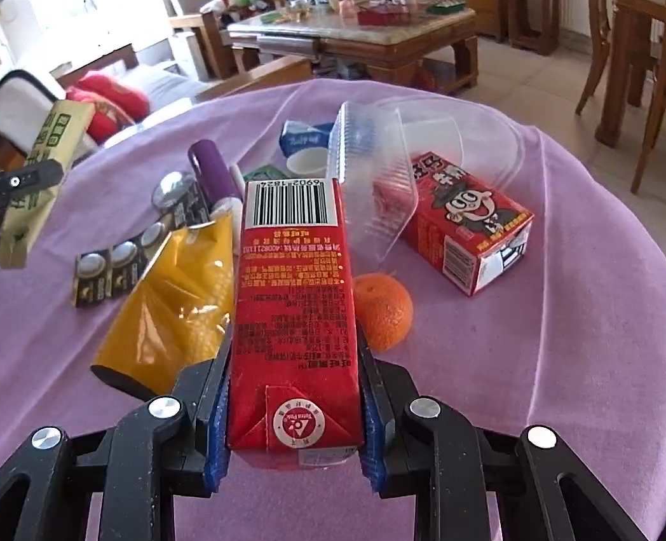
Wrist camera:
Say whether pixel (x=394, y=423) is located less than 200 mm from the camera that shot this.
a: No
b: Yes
b
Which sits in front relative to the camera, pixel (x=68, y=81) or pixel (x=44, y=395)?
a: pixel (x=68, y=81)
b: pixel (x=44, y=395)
b
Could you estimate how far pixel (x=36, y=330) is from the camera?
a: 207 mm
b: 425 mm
a
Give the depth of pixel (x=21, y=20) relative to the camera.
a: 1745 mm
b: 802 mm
a
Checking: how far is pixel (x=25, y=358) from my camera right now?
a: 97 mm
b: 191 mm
b
